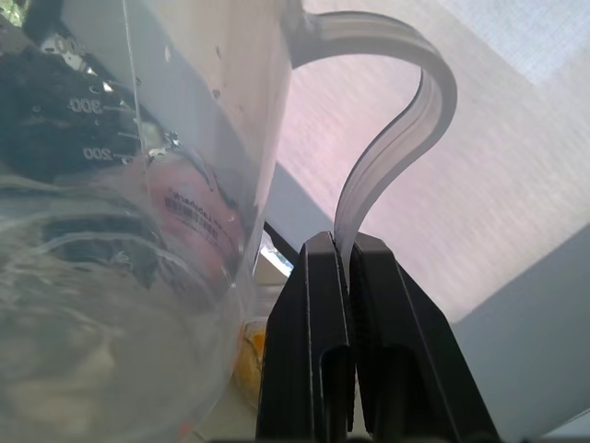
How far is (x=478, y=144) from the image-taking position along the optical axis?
46.9cm

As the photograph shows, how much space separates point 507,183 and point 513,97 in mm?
118

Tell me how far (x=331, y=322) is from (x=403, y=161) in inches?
1.52

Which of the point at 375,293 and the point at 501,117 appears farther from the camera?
the point at 501,117

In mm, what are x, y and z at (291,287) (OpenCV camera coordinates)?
(0, 13, 72)

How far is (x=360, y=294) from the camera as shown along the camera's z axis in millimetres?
73

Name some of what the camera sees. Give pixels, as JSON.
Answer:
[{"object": "jug handle", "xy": [406, 119]}]

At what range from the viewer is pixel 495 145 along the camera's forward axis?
0.464m

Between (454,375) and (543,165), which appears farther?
(543,165)

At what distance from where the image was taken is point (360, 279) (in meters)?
0.074

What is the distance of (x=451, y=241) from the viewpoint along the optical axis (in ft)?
1.857

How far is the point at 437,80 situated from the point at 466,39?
16.31 inches

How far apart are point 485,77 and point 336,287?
451mm

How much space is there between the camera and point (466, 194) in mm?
514

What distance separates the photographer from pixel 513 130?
44.8cm

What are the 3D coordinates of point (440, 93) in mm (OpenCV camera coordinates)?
(30, -26, 73)

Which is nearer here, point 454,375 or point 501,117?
point 454,375

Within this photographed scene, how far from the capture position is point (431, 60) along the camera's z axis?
0.069 metres
